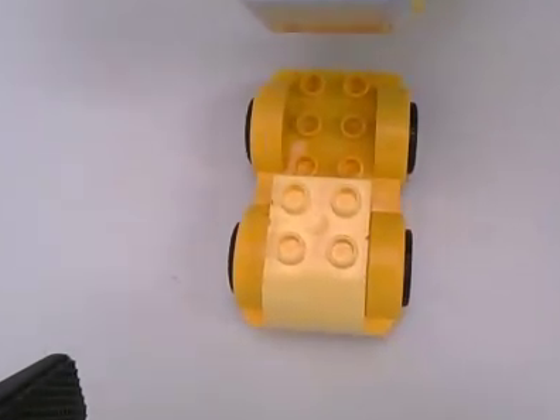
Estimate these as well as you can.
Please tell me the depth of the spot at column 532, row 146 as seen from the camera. about 20.6 centimetres
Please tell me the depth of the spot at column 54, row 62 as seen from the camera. about 24.7 centimetres
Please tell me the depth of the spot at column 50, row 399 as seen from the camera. about 9.1 centimetres
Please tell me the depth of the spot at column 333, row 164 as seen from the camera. about 19.4 centimetres
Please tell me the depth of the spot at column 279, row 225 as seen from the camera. about 17.3 centimetres
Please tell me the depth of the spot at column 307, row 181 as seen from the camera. about 17.5 centimetres
